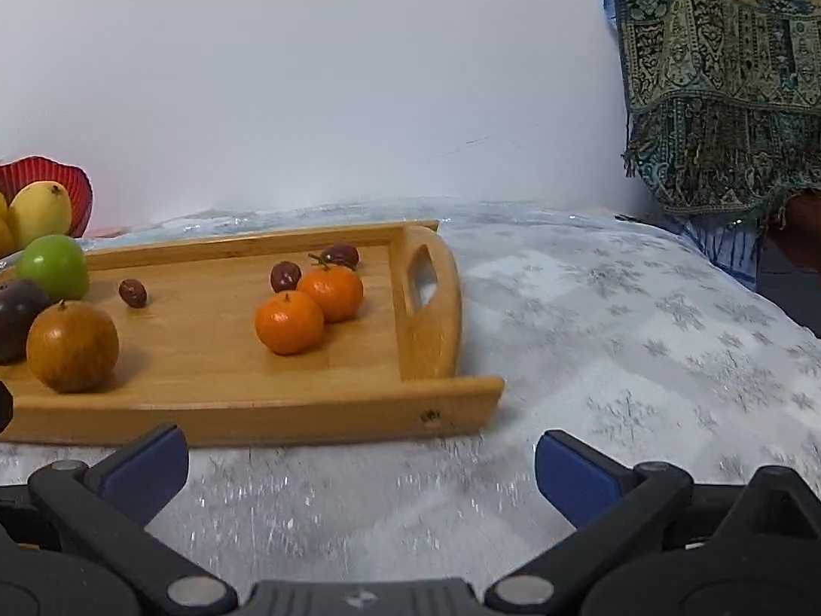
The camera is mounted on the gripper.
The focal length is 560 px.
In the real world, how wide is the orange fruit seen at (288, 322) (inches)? Roughly 1.5 inches.
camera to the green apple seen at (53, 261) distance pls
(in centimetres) Roughly 36.9 centimetres.
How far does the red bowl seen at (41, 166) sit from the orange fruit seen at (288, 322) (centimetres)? Roughly 55.1 centimetres.
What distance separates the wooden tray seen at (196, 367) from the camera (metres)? Roughly 0.303 metres.
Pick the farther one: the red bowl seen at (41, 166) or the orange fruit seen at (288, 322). The red bowl.
